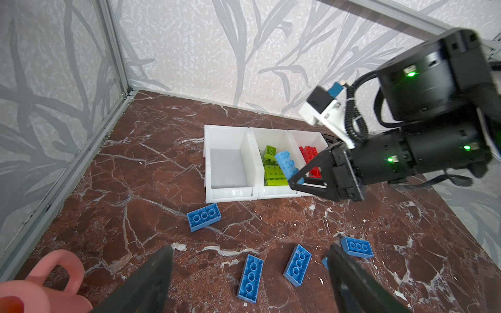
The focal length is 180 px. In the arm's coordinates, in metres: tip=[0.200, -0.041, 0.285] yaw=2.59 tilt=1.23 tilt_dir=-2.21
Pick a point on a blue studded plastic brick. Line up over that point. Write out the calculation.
Blue studded plastic brick: pixel (300, 259)
Where the gripper would land: (205, 309)
Error right in the image ≈ 0.178 m
Error up in the image ≈ 0.074 m
Image right, in the arm's axes = (cos(yaw), sin(yaw)) = (cos(2.59), sin(2.59)) = (-0.852, 0.524)
Image up, in the arm's axes = (-sin(yaw), cos(yaw)) = (-0.524, -0.852)
Move = error right · image right + error up · image up = 0.178 · (-0.852, 0.524) + 0.074 · (-0.524, -0.852) = (-0.190, 0.030) m
New position = tip + move = (0.200, -0.041) + (-0.190, 0.030) = (0.010, -0.011) m
Distance to move = √((-0.190)² + 0.030²) = 0.192 m
Lined up before the move (within 0.02 m)? 0.192 ≥ 0.02, so no
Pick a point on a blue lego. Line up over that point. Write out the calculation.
Blue lego: pixel (204, 216)
Where the gripper would land: (205, 309)
Error right in the image ≈ -0.025 m
Error up in the image ≈ 0.142 m
Image right, in the arm's axes = (cos(yaw), sin(yaw)) = (cos(2.59), sin(2.59)) = (-0.852, 0.524)
Image up, in the arm's axes = (-sin(yaw), cos(yaw)) = (-0.524, -0.852)
Move = error right · image right + error up · image up = -0.025 · (-0.852, 0.524) + 0.142 · (-0.524, -0.852) = (-0.053, -0.134) m
New position = tip + move = (0.200, -0.041) + (-0.053, -0.134) = (0.147, -0.175) m
Distance to move = √((-0.053)² + (-0.134)²) = 0.144 m
Lined up before the move (within 0.02 m)? 0.144 ≥ 0.02, so no
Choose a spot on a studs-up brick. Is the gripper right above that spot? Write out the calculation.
Studs-up brick: pixel (286, 162)
Where the gripper would land: (205, 309)
Error right in the image ≈ 0.094 m
Error up in the image ≈ 0.171 m
Image right, in the arm's axes = (cos(yaw), sin(yaw)) = (cos(2.59), sin(2.59)) = (-0.852, 0.524)
Image up, in the arm's axes = (-sin(yaw), cos(yaw)) = (-0.524, -0.852)
Move = error right · image right + error up · image up = 0.094 · (-0.852, 0.524) + 0.171 · (-0.524, -0.852) = (-0.170, -0.096) m
New position = tip + move = (0.200, -0.041) + (-0.170, -0.096) = (0.030, -0.137) m
Distance to move = √((-0.170)² + (-0.096)²) = 0.195 m
Lined up (within 0.02 m)? 0.195 ≥ 0.02, so no
